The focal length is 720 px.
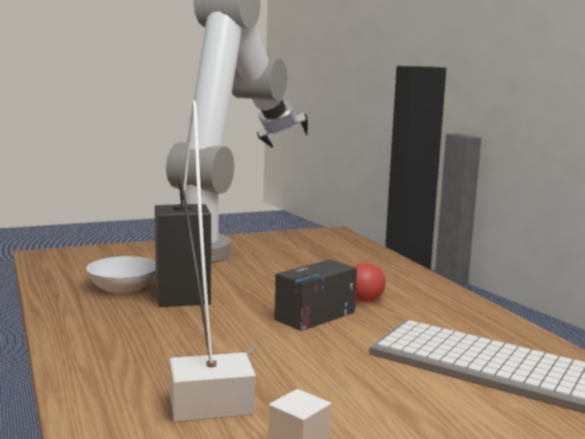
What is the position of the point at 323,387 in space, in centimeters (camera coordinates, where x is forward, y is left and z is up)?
(93.2, -4.0, -21.7)

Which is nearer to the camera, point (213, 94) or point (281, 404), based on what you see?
point (281, 404)

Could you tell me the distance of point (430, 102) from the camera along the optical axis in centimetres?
288.3

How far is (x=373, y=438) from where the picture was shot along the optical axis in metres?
0.814

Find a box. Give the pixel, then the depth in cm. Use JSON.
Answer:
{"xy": [314, 294], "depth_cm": 111.7}

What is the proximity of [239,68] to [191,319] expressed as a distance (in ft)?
2.184

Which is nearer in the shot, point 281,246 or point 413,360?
point 413,360

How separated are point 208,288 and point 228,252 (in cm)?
27.5

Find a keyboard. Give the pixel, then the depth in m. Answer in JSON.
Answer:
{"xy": [486, 363], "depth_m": 0.982}

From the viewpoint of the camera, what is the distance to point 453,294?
1.300 m

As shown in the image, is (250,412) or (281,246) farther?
(281,246)

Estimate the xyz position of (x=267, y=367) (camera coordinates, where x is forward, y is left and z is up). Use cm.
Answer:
(98.6, 3.4, -20.2)

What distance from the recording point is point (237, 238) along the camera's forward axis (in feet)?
5.366

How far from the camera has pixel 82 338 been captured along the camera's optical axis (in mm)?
1060

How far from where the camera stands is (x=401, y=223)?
2964 millimetres

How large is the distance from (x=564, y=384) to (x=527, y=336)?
0.202 metres

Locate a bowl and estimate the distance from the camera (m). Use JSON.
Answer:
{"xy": [122, 270], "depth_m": 1.321}

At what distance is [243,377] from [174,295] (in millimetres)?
383

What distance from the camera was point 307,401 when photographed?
0.794 meters

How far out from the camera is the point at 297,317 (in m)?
1.112
